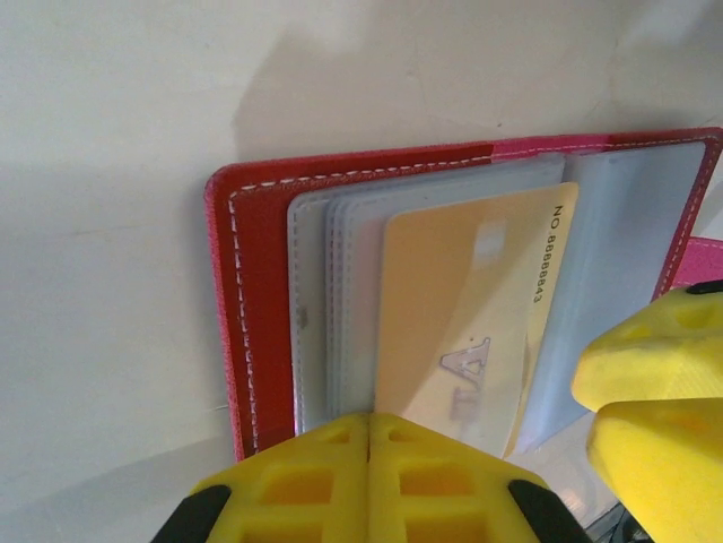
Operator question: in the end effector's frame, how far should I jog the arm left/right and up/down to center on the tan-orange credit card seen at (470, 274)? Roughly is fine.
2 centimetres to the right, 3 centimetres up.
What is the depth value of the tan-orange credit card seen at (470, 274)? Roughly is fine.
9 centimetres.
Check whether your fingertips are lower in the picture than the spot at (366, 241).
Yes.
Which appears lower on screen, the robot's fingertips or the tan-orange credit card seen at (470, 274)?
The robot's fingertips.
